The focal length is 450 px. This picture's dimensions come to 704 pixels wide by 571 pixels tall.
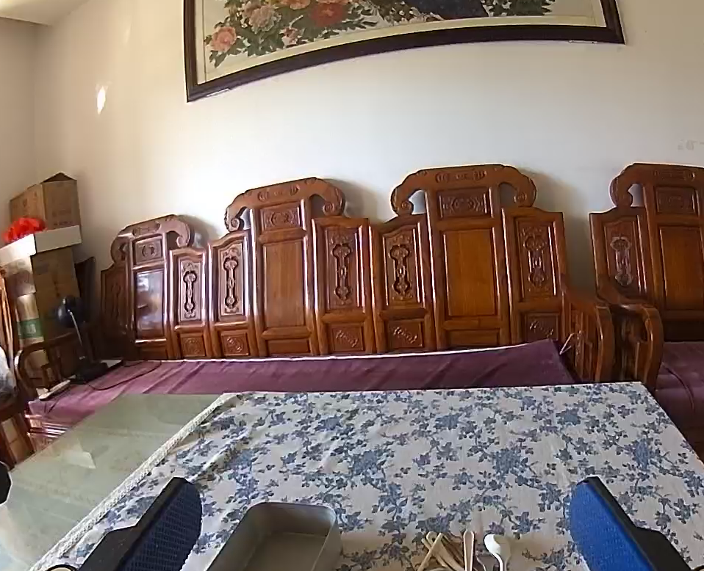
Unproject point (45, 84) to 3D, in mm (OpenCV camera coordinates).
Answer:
(-1876, -1317, 2120)

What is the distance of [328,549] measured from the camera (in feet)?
1.486

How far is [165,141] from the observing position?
194.6 cm

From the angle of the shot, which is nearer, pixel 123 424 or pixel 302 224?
pixel 123 424

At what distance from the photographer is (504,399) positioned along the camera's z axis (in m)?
0.859

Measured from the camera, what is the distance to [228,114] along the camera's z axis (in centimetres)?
184.1

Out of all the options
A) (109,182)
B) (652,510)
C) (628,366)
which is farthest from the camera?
(109,182)

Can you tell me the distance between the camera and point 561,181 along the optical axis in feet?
4.977

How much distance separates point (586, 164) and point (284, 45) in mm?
1285

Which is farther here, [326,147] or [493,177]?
[326,147]

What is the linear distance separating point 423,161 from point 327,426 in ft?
3.730

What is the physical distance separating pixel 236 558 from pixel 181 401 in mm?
683

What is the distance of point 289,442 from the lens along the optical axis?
31.82 inches

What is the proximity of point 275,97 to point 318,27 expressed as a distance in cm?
35.1

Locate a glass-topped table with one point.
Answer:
(95,451)

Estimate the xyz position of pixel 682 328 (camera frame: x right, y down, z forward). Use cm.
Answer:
(117.9, 10.9, 130.9)

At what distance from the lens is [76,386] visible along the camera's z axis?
5.493ft

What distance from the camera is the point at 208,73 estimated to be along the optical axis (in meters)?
1.820
